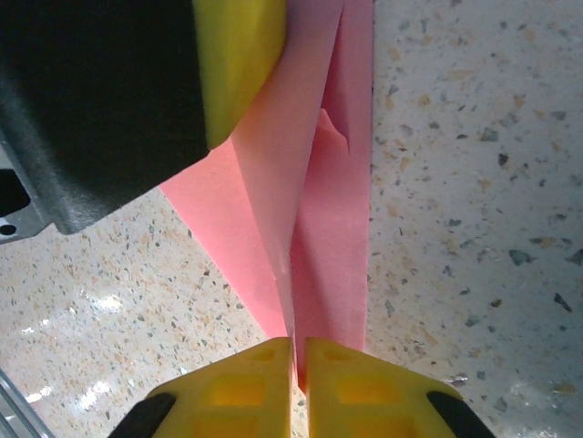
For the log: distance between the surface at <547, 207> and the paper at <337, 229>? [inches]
~1.8 in.
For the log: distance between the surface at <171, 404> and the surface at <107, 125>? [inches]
~1.9 in.
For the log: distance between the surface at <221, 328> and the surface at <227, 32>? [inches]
~3.8 in.
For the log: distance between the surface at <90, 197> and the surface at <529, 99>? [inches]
~3.5 in.
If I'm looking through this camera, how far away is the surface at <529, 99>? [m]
~0.070 m.
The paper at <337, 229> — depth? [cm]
~9.4 cm.
